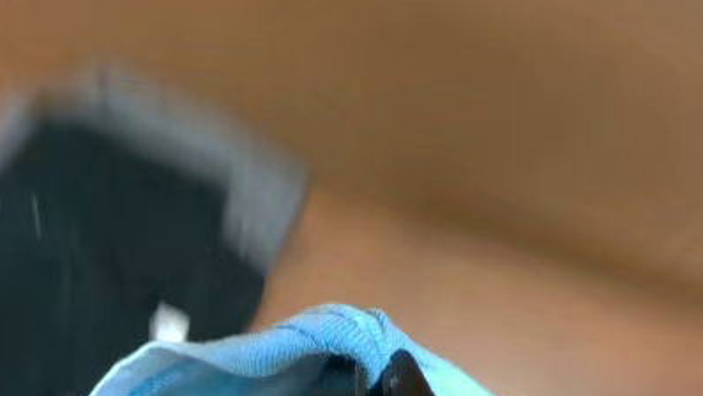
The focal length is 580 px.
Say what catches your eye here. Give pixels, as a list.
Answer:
- blue fabric (216, 393)

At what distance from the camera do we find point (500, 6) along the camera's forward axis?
1.045 feet

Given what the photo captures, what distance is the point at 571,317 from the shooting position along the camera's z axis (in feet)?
1.676

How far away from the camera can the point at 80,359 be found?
0.397m

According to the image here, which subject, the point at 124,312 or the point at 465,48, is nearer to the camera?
the point at 465,48

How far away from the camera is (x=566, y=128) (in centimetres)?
39.1

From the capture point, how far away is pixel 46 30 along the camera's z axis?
50.5 centimetres

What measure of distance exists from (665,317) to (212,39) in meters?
0.460

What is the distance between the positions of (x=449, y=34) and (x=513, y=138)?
0.109m

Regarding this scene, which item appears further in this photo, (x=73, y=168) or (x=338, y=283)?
(x=338, y=283)

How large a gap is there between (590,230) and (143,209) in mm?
368

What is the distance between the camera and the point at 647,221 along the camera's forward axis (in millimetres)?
457

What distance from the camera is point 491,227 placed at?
54.7cm

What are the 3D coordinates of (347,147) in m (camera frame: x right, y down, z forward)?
(-0.003, -0.045, 0.511)

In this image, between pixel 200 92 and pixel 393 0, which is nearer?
pixel 393 0

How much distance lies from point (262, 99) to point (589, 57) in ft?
0.882

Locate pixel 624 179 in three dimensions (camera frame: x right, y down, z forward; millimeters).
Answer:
(204, -14, 419)

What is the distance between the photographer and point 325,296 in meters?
0.513
